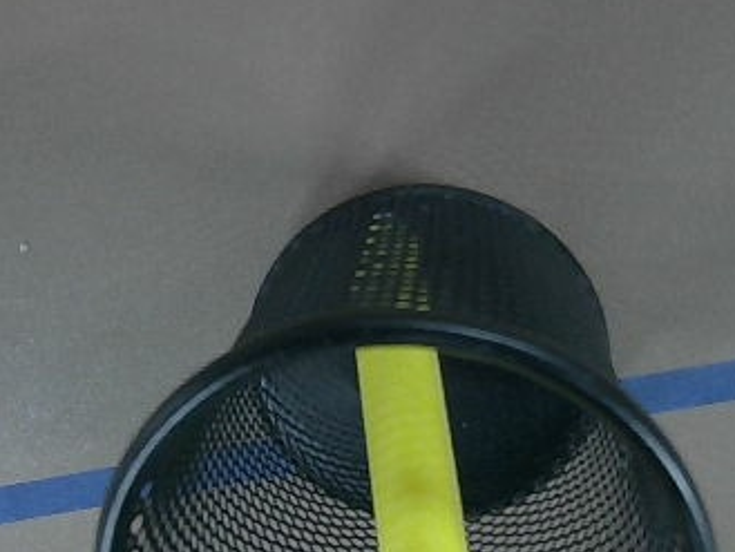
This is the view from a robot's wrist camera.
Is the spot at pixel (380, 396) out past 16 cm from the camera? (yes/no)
Yes
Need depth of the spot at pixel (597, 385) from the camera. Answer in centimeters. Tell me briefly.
About 13.9 cm.
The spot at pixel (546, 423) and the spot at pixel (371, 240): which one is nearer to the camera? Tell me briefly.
The spot at pixel (371, 240) is nearer.
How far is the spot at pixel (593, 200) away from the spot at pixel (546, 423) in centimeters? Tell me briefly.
5.1 cm
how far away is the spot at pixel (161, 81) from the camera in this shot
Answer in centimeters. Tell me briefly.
Approximately 22.4 cm.
